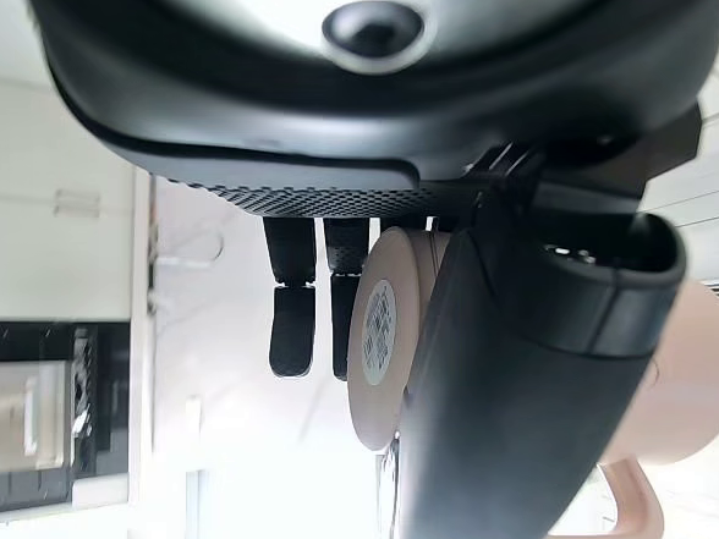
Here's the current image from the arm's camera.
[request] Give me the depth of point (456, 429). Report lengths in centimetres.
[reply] ~6.4 cm
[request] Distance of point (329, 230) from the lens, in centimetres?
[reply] ~14.1 cm
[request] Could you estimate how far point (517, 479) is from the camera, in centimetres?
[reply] ~6.1 cm
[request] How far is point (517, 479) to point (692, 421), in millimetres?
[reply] ~111 mm
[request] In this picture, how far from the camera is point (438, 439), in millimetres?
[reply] ~67 mm
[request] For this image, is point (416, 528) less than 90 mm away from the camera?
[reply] Yes
